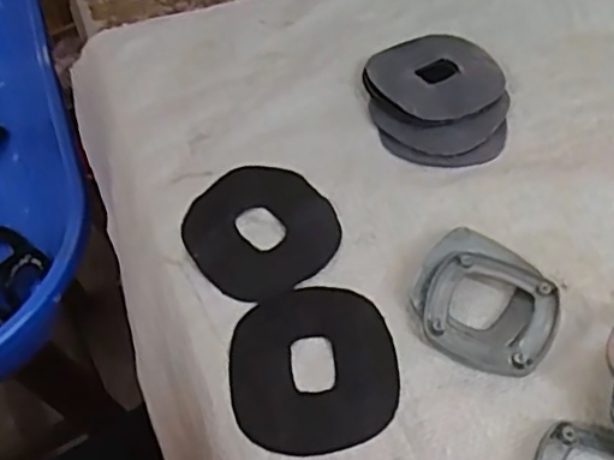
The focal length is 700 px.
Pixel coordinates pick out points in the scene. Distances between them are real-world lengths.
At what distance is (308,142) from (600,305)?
0.188m

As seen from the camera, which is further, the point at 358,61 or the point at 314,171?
the point at 358,61

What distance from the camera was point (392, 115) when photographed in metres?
0.419

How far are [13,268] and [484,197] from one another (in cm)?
46.5

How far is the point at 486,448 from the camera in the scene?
1.008 ft

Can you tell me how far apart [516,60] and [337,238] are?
0.185m

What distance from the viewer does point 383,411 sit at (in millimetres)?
320

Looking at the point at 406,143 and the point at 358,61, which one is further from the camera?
the point at 358,61

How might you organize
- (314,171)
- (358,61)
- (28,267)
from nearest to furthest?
1. (314,171)
2. (358,61)
3. (28,267)

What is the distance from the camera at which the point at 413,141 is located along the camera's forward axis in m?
0.408

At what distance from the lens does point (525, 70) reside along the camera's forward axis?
446 millimetres

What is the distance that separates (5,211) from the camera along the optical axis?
71.9 cm

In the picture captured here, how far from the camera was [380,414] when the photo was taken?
31.8 centimetres

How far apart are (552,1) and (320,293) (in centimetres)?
28.3

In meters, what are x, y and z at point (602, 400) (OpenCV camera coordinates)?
(0.135, 0.078, 0.315)

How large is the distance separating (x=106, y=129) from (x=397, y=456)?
27.3 centimetres

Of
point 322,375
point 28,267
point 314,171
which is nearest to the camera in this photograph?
point 322,375

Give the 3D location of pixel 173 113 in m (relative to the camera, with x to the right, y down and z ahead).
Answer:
(-0.082, -0.072, 0.433)

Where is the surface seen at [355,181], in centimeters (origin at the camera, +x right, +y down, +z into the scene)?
(2.8, -2.8, 40.1)

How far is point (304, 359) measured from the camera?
335 millimetres

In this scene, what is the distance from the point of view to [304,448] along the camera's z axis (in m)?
0.312

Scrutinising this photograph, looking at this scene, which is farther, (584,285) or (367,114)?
(367,114)

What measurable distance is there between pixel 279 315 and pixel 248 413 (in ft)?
0.167
